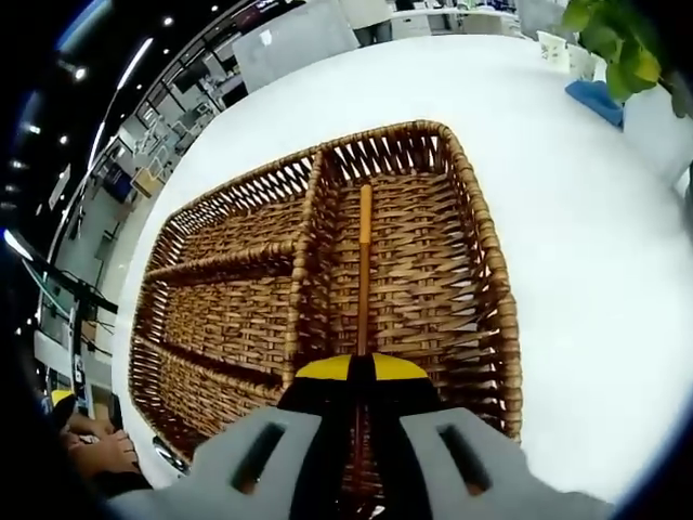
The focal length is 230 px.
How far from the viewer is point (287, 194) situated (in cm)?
20.7

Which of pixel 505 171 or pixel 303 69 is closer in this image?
pixel 505 171

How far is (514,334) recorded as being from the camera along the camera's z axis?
67mm

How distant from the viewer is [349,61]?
46.0 centimetres

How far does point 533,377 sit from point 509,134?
217 mm

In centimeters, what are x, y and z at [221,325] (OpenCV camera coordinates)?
(-12.3, 6.4, 17.1)

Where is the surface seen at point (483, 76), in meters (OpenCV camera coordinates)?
(0.200, -0.285, 0.242)

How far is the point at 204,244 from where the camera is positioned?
23.6cm

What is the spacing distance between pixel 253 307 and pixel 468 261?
0.529 ft

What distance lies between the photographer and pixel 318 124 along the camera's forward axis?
28.9 centimetres

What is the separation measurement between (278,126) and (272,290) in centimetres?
31.7

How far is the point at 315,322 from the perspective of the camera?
12.2 centimetres

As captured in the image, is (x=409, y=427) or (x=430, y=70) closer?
(x=409, y=427)

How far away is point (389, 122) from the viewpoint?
0.235m

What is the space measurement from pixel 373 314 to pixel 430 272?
0.044 meters

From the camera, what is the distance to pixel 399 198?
170 mm

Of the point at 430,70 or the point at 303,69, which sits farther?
the point at 303,69

